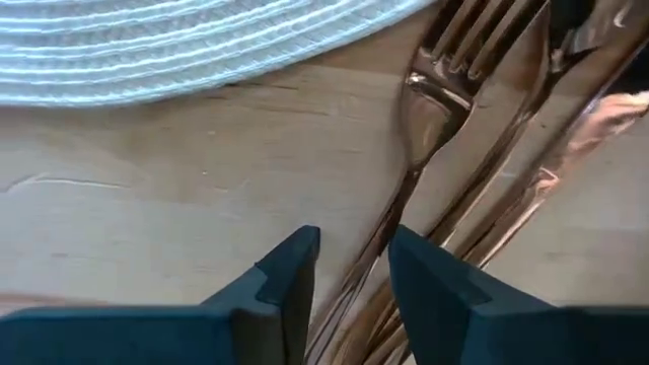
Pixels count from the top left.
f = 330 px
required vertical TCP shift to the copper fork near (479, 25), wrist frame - up by 64 millimeters
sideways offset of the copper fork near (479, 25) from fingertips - right by 29 millimeters
